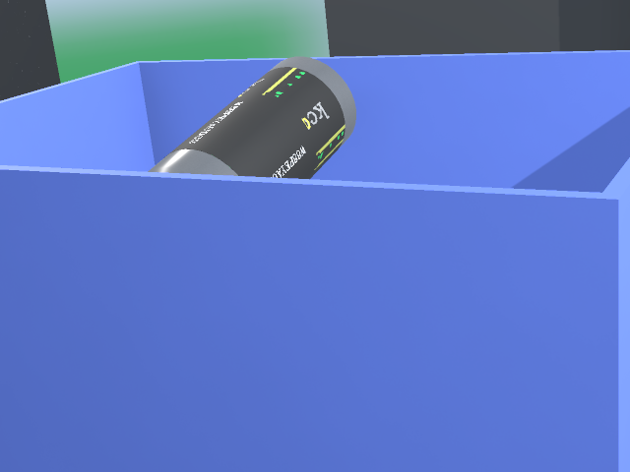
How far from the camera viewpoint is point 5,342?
433 mm

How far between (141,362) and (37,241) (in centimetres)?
6.6

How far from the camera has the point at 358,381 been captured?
0.346m

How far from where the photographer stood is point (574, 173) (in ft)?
1.793

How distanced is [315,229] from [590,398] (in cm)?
10.6

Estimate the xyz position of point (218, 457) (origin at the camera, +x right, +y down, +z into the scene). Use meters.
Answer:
(-0.039, 0.090, 0.393)

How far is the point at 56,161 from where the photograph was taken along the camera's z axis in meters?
0.603

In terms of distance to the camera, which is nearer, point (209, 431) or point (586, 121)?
point (209, 431)

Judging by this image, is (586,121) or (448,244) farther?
(586,121)

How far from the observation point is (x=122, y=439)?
41.7cm

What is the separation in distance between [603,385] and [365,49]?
1.799 feet

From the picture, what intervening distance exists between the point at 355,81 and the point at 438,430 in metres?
0.303

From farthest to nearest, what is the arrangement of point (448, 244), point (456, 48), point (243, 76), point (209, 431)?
point (456, 48)
point (243, 76)
point (209, 431)
point (448, 244)

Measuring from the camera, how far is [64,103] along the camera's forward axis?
60.6 centimetres

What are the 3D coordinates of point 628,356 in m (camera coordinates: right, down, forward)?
(0.101, 0.039, 0.311)

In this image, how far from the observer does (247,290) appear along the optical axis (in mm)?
357

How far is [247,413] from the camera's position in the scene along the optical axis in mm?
377

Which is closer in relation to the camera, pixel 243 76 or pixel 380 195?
pixel 380 195

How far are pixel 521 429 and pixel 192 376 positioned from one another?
0.438 ft

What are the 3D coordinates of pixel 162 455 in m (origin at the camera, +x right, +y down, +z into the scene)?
(-0.064, 0.093, 0.408)

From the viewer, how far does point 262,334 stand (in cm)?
36.1

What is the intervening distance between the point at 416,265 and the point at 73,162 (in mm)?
356

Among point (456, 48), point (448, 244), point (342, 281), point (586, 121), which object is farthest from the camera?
point (456, 48)
